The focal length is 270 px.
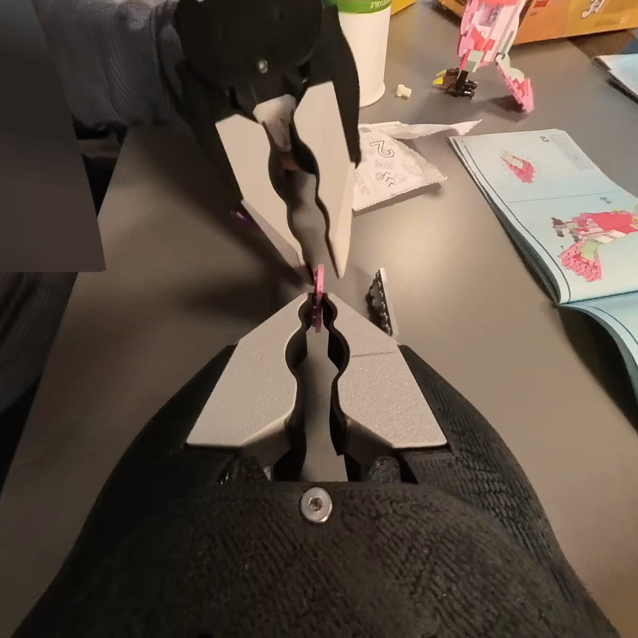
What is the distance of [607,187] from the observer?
0.24 m

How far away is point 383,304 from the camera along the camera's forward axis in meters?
0.17

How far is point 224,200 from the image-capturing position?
22.4 centimetres

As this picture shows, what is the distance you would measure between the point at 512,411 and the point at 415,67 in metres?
0.41

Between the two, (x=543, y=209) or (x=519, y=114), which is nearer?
(x=543, y=209)

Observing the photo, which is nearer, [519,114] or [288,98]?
[288,98]

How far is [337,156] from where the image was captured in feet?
0.48

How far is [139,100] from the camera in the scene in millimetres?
245

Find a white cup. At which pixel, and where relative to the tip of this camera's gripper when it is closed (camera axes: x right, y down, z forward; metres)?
(368, 52), offset (0.048, -0.247, 0.108)

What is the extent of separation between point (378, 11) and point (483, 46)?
118mm

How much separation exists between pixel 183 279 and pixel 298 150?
0.11 m

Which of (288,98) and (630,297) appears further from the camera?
(630,297)

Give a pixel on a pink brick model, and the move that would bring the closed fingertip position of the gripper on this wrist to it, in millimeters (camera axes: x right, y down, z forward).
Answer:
[490, 45], offset (174, -264, 118)

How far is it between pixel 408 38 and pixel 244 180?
1.392ft

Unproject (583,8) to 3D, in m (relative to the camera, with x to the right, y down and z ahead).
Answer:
(0.356, -0.418, 0.360)

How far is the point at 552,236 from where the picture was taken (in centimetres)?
20.6

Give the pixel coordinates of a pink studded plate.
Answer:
(318, 312)

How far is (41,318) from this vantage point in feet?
0.77

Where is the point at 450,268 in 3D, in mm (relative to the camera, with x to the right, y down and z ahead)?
(98, -37, 199)

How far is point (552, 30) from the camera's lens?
0.37 m

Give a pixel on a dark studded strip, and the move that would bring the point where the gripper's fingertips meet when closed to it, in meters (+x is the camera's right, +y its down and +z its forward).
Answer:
[381,300], offset (0.041, 0.001, 0.022)
